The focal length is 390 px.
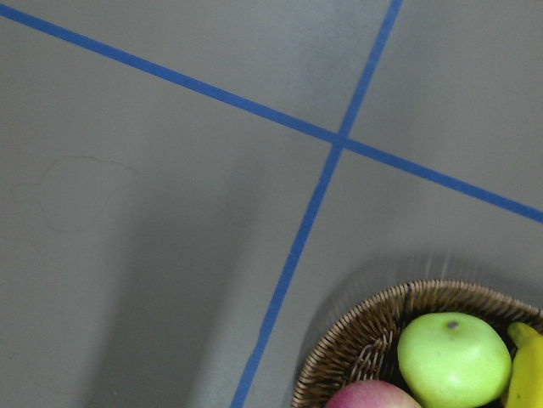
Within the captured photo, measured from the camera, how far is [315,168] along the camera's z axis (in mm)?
346

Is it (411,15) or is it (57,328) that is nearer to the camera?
(57,328)

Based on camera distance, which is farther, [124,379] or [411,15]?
[411,15]

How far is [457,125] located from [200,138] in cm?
23.1

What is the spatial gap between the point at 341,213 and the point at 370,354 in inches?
4.78

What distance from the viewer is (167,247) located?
1.109 ft

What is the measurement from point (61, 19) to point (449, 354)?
41.8 cm

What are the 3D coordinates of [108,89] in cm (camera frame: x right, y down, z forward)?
(-14.4, -9.9, 34.5)

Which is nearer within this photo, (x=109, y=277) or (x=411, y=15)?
(x=109, y=277)

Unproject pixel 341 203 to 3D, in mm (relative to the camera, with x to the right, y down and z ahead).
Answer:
(61, 1, 345)

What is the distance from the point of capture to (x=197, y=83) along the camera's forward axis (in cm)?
34.8

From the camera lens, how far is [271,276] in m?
0.339

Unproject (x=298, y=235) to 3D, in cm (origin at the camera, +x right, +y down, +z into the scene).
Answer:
(2.3, 2.9, 34.2)

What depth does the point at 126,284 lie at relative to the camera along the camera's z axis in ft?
1.099

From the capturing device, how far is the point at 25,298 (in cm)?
33.2

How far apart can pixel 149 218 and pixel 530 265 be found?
33.9 centimetres

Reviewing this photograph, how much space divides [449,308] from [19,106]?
0.403 metres

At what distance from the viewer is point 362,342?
1.070 feet

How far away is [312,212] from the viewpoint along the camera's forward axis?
344 mm

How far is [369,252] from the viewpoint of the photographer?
0.343m

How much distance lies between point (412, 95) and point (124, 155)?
0.860 ft
